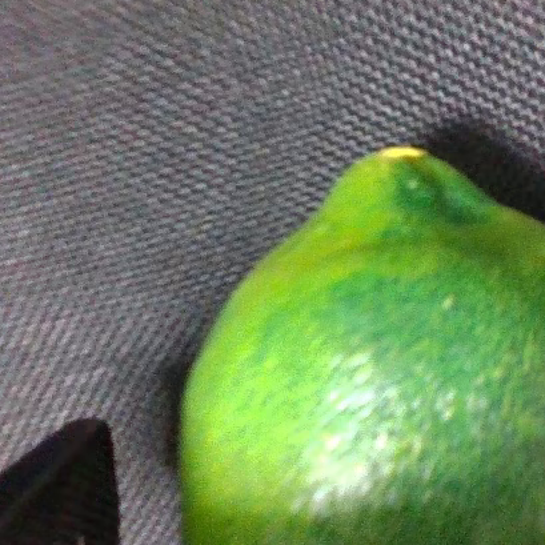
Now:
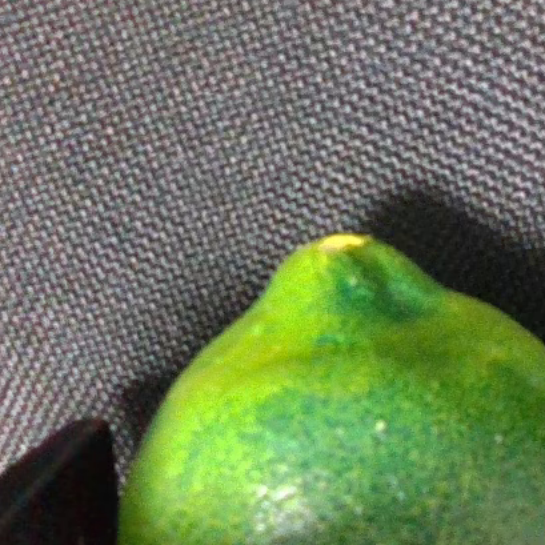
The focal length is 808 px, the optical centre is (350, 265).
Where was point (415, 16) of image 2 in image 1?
out of view
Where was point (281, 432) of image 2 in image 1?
[353, 308]
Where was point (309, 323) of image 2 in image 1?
[373, 220]
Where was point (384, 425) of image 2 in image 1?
[451, 303]
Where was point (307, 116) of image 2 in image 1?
[358, 49]
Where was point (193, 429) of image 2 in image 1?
[265, 314]
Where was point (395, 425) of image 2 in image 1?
[461, 303]
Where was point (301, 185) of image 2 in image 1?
[351, 118]
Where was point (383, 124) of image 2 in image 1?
[431, 57]
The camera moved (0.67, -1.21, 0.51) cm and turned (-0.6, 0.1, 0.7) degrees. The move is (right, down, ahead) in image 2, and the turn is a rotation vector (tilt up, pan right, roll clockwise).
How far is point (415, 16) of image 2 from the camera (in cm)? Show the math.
In image 1: out of view, so can't triangulate
Estimated depth ≈ 11.1 cm
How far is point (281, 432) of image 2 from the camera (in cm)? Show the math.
In image 1: (353, 308)
Lens distortion: small
Without the rotation = (353, 308) rotated by (0.6, -0.1, -0.7) degrees = (352, 299)
Parallax in y = 299 - 432 = -133 px
Pixels from centre = 299 - 265 = 34 px
Depth = (focal length * move down - pixels from centre * move ahead) / parallax = (808 * (-1.21) - 34 * 0.51) / (-133) = (-977.68 - 17.34) / (-133) = -995.02 / (-133) = 7.5 cm
